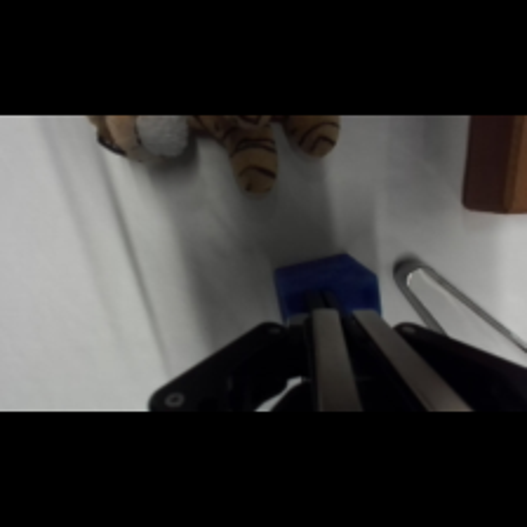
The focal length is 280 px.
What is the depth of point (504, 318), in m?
0.226
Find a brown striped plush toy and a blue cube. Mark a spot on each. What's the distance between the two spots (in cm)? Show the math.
Brown striped plush toy: at (252, 147), depth ≈ 16.3 cm
Blue cube: at (325, 285), depth ≈ 16.3 cm
Difference in the image plane ≈ 9.0 cm
Depth difference = 16.3 − 16.3 = 0.0 cm
Distance = √(difference in the image plane² + depth difference²) = √(9.0² + 0.0²) = 9.0 cm
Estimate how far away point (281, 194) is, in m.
0.197
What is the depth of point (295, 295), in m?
0.158
